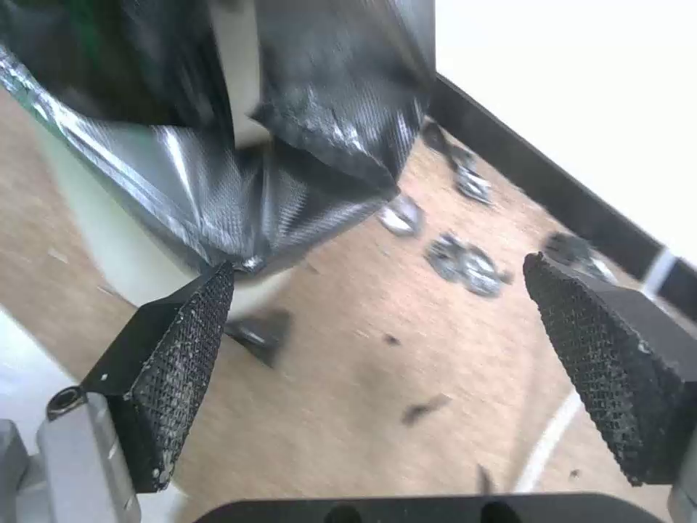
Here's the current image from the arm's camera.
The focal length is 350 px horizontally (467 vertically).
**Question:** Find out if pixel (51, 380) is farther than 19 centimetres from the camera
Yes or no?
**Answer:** Yes

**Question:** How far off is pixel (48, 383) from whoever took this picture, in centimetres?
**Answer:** 26.7 centimetres

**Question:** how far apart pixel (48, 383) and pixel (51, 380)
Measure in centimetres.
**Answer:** 0.3 centimetres

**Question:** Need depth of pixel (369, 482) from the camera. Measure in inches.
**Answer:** 12.6 inches

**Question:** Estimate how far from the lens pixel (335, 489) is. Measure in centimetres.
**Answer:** 31.1 centimetres

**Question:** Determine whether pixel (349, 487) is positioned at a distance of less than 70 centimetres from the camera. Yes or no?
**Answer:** Yes

